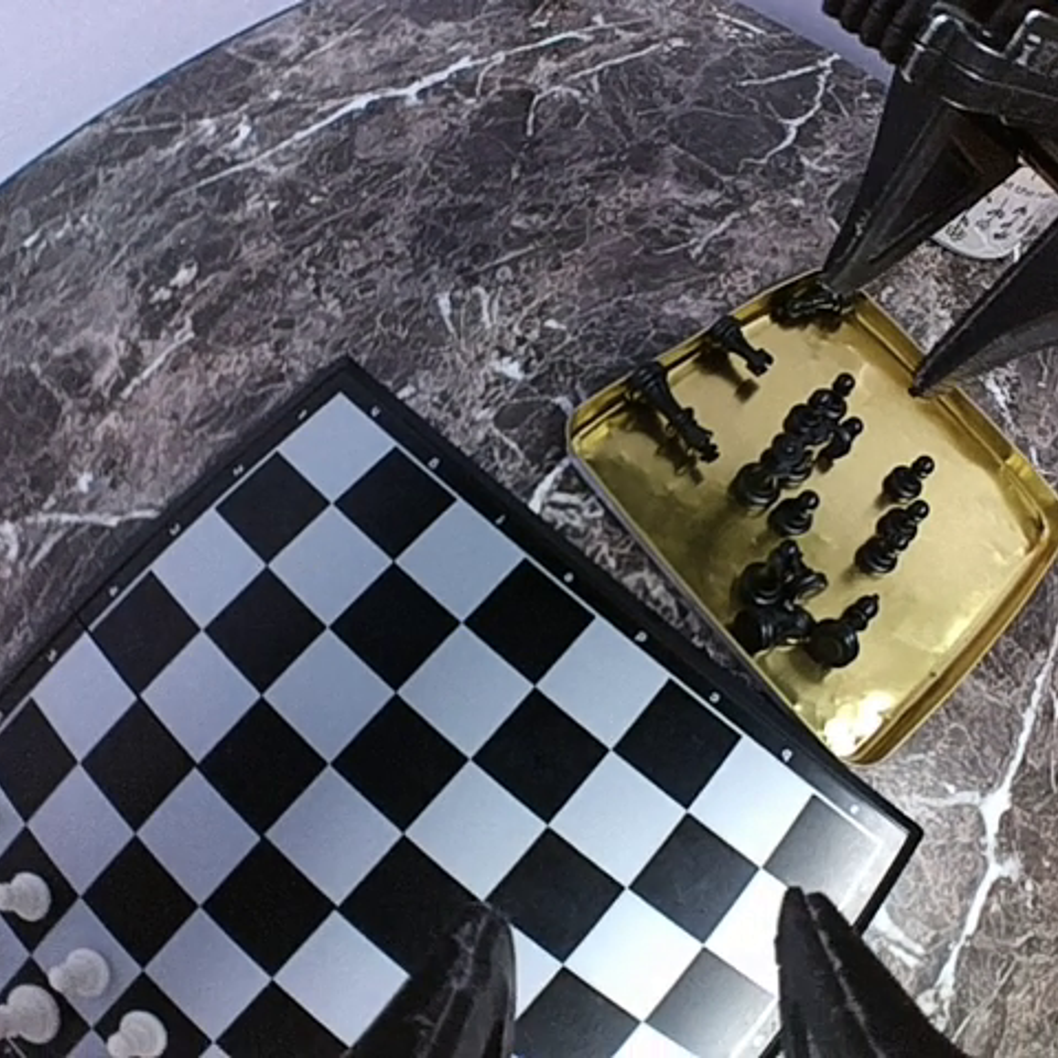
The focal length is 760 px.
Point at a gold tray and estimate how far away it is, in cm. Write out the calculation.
Position in the image: (979, 556)
Endpoints: (686, 343), (979, 661)
Size in pixels = √((979 − 686)² + (661 − 343)²) = 432 px
Real size ≈ 18.1 cm
Distance from the camera = focal length × real size / size in pixels = 760 × 18.1 / 432 = 31.8 cm
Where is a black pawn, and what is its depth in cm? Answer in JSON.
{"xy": [792, 516], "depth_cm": 28.8}
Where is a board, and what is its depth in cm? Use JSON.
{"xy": [351, 706], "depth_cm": 22.3}
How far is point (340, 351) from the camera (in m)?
0.292
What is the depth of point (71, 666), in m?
0.207
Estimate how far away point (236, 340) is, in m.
0.285
